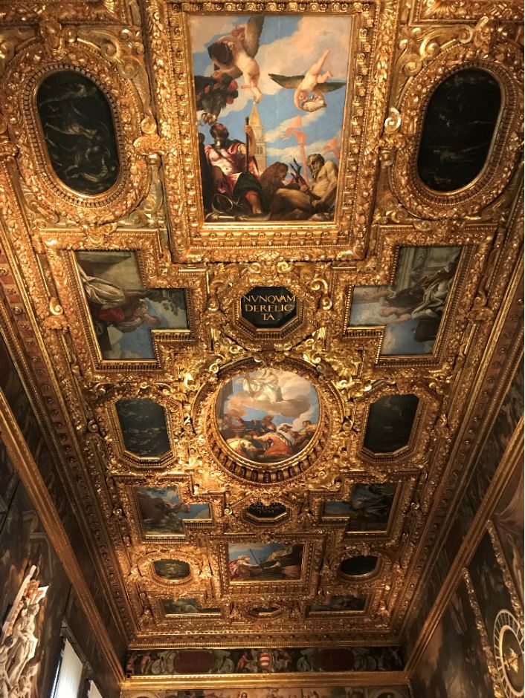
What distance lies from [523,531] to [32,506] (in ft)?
24.8

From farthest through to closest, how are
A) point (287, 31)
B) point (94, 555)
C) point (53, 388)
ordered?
point (94, 555) > point (53, 388) > point (287, 31)

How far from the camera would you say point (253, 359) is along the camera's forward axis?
8.62m

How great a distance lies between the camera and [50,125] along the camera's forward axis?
6.09 metres

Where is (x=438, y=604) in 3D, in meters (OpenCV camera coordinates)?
(3.90, 5.68, 12.14)

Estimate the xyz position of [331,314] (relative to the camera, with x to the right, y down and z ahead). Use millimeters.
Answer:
(1016, -511, 8086)

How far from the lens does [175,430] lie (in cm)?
961

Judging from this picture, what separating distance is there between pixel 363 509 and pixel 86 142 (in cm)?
897

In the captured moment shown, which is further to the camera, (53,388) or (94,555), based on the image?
(94,555)

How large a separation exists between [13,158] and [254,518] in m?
8.53

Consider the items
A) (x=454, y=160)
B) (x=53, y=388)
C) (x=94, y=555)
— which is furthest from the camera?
(x=94, y=555)

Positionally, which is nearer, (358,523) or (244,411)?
(244,411)

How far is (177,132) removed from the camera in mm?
6168

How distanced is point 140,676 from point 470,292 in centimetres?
1332

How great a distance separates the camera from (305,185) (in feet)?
22.1

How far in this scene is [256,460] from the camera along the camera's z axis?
10508mm

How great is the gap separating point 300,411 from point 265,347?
6.04 ft

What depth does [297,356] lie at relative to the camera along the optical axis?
863 centimetres

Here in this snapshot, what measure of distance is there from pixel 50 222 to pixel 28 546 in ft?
16.7

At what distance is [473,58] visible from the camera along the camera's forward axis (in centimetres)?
579

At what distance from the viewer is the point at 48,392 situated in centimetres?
870

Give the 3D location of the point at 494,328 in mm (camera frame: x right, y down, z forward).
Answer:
(3469, -305, 8172)

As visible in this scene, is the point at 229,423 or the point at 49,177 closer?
the point at 49,177
